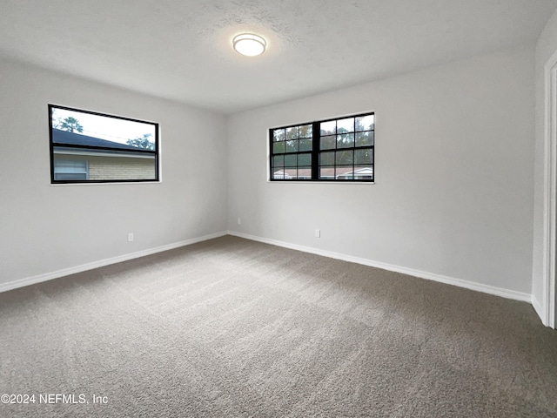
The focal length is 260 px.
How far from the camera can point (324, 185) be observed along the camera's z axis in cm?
424

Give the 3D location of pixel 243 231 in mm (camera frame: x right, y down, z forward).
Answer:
(-754, 474, 5574)

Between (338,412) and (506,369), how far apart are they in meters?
1.24

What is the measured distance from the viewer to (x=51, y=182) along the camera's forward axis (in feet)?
10.9

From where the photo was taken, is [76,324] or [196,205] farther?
[196,205]

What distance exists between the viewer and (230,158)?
223 inches

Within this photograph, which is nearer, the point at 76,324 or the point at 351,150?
the point at 76,324

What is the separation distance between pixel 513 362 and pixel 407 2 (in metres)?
2.75

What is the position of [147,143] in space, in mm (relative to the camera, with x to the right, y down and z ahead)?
(-2214, -1111, 4406)

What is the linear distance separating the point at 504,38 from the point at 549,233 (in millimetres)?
1882

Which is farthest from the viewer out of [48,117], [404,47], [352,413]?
[48,117]

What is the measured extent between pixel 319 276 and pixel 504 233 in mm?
2072

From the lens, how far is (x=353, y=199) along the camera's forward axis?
12.8 ft

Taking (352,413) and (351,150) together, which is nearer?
(352,413)

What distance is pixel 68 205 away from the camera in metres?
3.46

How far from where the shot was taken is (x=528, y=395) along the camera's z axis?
5.06ft

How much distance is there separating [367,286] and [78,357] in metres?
2.78

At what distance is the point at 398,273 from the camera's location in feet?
11.5

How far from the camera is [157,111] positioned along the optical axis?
438cm

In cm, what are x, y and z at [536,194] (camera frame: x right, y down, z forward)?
(252, -14, 255)

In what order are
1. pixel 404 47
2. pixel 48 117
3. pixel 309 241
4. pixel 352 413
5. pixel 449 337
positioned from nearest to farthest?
pixel 352 413 → pixel 449 337 → pixel 404 47 → pixel 48 117 → pixel 309 241

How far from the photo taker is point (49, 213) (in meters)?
3.29

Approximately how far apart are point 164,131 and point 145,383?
12.9ft
